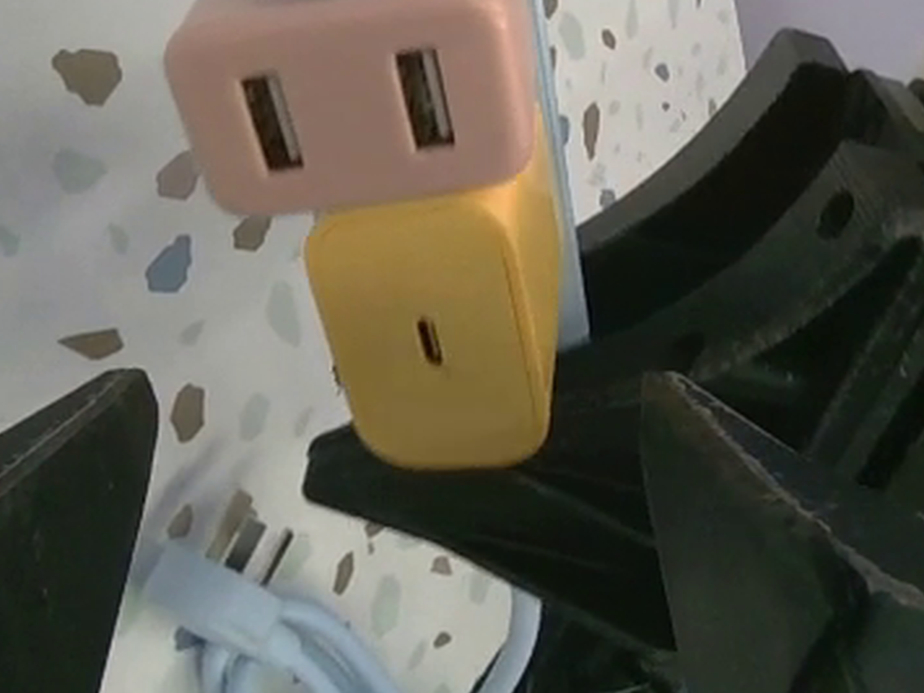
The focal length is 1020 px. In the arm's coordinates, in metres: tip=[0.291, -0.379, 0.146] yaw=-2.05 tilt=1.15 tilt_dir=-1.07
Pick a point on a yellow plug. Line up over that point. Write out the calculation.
Yellow plug: pixel (437, 291)
Going straight down, the gripper lands at: (394, 390)
Gap right in the image ≈ -0.014 m (as if seen from straight overhead; perspective puts the point's pixel right of the landing spot)
Gap up in the image ≈ 0.015 m
Image right, in the arm's axes = (cos(yaw), sin(yaw)) = (cos(-2.05), sin(-2.05)) = (-0.461, -0.887)
Image up, in the arm's axes = (-sin(yaw), cos(yaw)) = (0.887, -0.461)
Move = gap right × image right + gap up × image up = -0.014 × (-0.461, -0.887) + 0.015 × (0.887, -0.461) = (0.020, 0.006) m
Goal = tip + move = (0.291, -0.379) + (0.020, 0.006) = (0.311, -0.373) m
Distance to move = √(0.020² + 0.006²) = 0.021 m
Already lined up (within 0.02 m)? 0.021 ≥ 0.02, so no
